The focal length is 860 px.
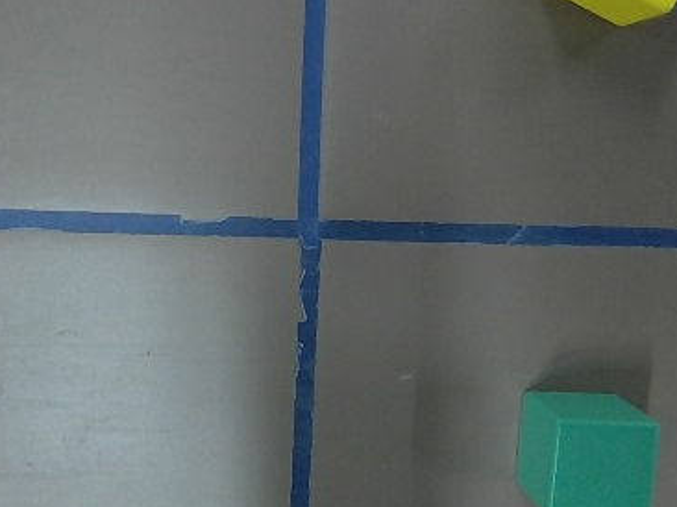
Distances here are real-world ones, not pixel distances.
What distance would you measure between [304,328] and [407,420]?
73mm

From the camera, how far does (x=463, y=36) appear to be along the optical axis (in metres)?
0.421

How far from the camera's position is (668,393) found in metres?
0.455

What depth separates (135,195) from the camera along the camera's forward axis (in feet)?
1.359

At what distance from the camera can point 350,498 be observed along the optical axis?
44.5 centimetres

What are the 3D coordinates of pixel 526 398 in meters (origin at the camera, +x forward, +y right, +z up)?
(0.444, 0.096, -0.075)

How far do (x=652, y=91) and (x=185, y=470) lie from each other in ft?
0.987

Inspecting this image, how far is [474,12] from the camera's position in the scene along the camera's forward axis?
420 mm

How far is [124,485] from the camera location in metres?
0.432

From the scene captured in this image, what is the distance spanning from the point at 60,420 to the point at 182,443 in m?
0.063

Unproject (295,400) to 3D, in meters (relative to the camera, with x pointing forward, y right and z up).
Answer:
(0.436, -0.022, -0.076)

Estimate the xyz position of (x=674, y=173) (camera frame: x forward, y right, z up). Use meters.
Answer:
(0.440, 0.167, 0.040)

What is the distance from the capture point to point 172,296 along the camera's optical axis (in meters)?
0.422

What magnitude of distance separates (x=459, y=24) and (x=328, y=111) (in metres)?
0.075

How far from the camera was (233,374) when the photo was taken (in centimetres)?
43.1

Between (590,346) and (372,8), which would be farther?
(590,346)

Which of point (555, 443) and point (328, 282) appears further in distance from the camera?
point (328, 282)

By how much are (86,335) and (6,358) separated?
41 mm

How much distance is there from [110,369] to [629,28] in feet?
1.001

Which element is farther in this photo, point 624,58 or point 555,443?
point 624,58

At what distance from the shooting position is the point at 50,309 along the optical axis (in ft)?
1.367
